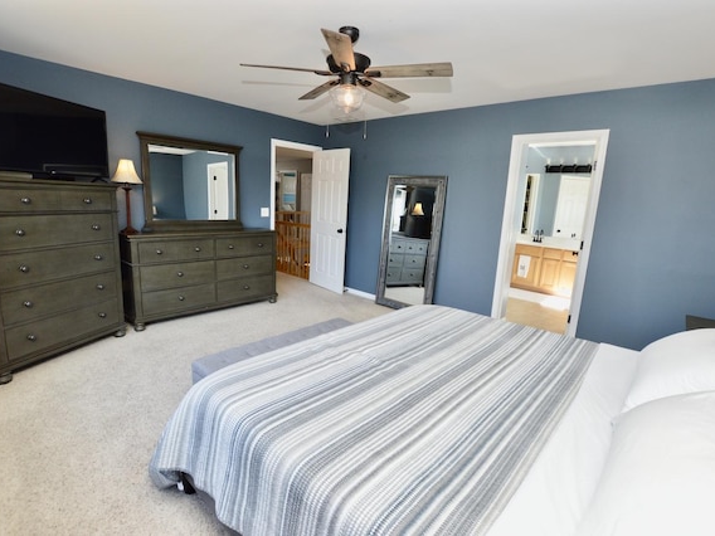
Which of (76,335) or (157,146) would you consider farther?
(157,146)

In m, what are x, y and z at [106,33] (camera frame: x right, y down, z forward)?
(-1.73, -1.62, 2.47)

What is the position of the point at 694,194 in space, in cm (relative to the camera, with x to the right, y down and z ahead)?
(273, -60, 274)

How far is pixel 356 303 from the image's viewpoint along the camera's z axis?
15.6 ft

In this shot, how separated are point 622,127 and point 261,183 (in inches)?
158

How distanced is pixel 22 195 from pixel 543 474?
3386mm

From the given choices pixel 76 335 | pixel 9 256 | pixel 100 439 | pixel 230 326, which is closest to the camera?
pixel 100 439

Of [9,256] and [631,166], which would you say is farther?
[631,166]

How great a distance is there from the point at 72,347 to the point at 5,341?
0.53 meters

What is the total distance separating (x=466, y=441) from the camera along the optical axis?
3.70 feet

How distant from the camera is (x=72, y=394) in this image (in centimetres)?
240

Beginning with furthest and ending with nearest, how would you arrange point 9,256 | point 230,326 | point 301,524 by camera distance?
point 230,326 → point 9,256 → point 301,524

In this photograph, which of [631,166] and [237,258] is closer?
[631,166]

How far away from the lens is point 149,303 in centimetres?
354

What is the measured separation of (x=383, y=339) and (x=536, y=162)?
5.07 meters

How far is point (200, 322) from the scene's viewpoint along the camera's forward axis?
3777 mm

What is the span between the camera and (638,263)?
3013 mm

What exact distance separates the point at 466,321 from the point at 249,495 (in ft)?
5.27

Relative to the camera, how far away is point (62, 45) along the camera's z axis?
2.74 m

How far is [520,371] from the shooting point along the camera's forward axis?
163 centimetres

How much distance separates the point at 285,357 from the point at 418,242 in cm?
311

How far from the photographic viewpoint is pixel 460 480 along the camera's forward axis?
3.16ft

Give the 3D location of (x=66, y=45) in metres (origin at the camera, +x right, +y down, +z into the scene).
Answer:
(-2.21, -1.69, 2.73)
